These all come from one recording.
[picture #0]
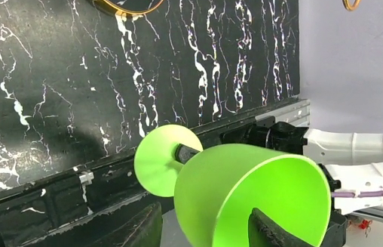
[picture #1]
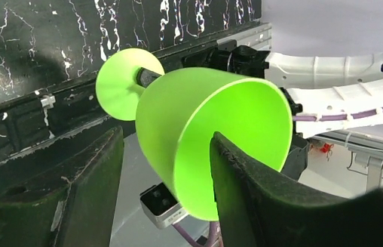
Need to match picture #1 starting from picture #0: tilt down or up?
Down
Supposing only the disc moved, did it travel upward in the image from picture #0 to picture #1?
Yes
